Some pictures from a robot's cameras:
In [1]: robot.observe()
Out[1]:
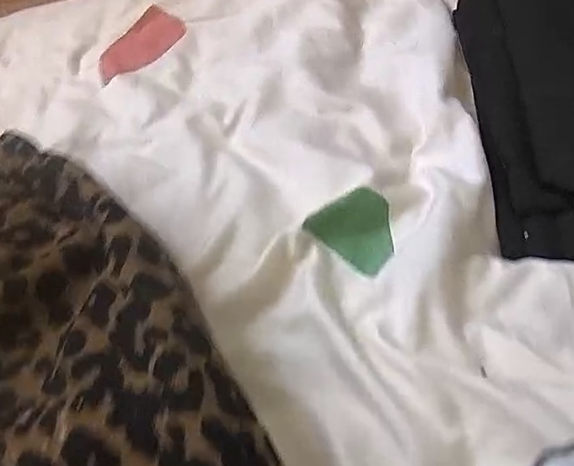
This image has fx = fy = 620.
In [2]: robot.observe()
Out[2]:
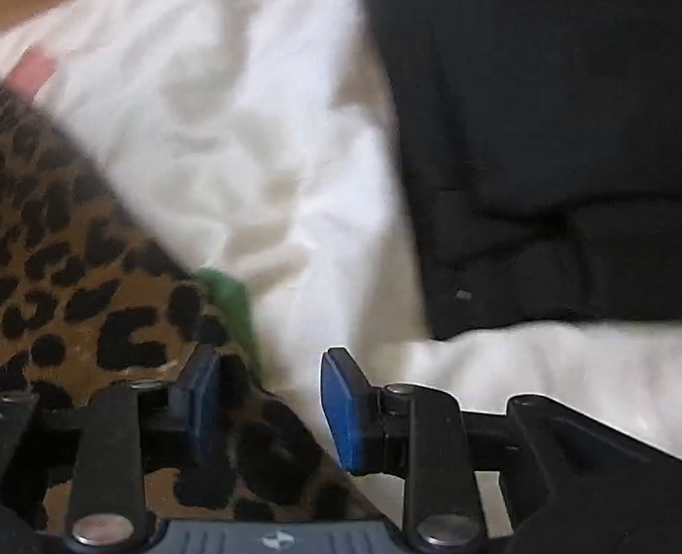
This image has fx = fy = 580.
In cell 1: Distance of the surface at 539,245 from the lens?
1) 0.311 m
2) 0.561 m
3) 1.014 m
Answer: 1
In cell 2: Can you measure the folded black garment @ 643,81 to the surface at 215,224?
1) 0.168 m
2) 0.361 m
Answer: 1
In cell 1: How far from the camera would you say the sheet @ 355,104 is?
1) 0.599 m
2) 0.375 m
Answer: 2
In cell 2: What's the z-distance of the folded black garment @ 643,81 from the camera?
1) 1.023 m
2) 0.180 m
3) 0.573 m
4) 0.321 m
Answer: 2
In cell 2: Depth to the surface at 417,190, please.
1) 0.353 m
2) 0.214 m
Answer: 2
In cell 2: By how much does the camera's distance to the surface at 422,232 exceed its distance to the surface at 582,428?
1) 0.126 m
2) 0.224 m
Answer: 1
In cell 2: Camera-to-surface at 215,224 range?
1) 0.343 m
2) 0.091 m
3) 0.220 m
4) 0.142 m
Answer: 3
